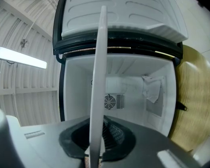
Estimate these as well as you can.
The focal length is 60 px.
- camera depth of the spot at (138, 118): 23.6 centimeters
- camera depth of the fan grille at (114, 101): 24.7 centimeters
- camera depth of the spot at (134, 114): 24.0 centimeters
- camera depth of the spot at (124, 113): 24.2 centimeters
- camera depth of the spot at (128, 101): 24.9 centimeters
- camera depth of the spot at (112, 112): 24.1 centimeters
